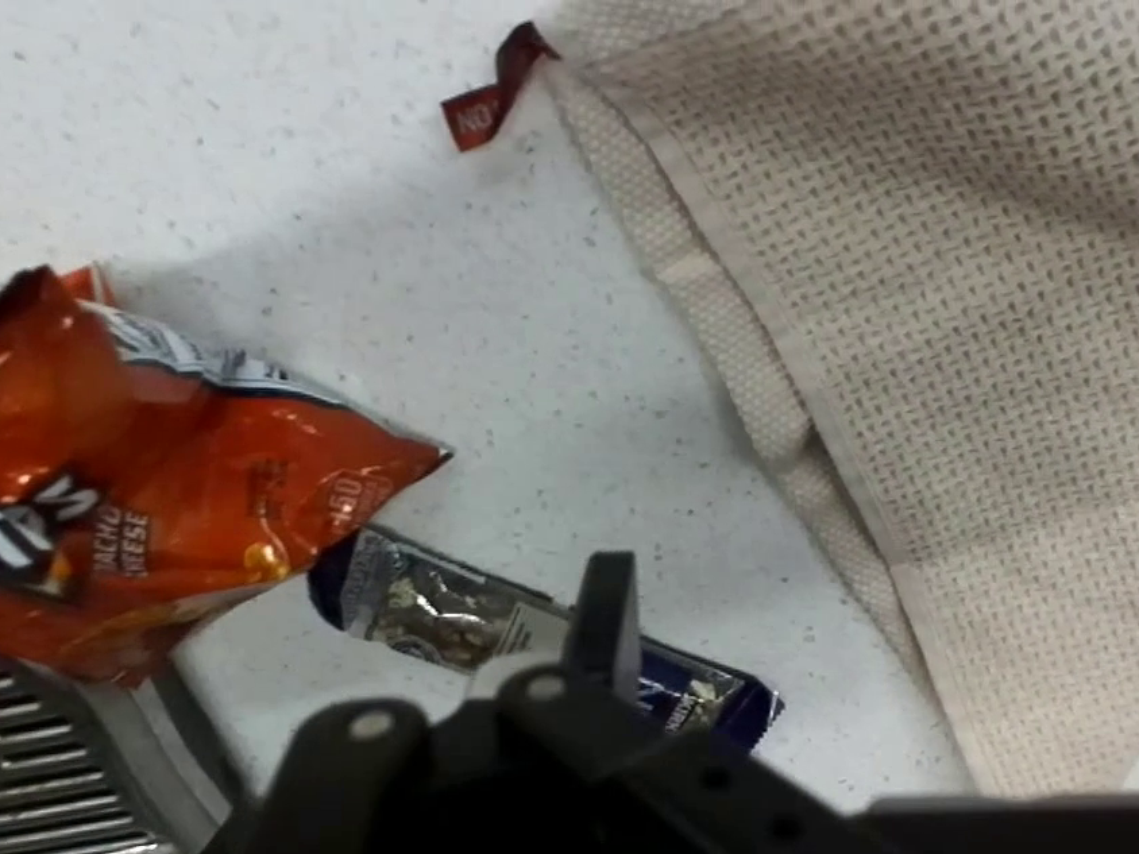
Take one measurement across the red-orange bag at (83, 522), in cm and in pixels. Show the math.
Real size ~ 9.4 cm
Edges: (25, 659), (167, 330)
Apparent size = sqrt((167 - 25)**2 + (659 - 330)**2) = 358 px
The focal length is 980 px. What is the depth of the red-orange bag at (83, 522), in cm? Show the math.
Distance from the camera = focal length * real size / apparent size = 980 * 9.4 / 358 = 25.7 cm
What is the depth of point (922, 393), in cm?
27.5
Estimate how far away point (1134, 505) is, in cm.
29.2
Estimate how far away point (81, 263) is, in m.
0.276
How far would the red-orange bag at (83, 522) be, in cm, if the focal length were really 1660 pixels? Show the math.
Distance from the camera = focal length * real size / apparent size = 1660 * 9.4 / 358 = 43.6 cm
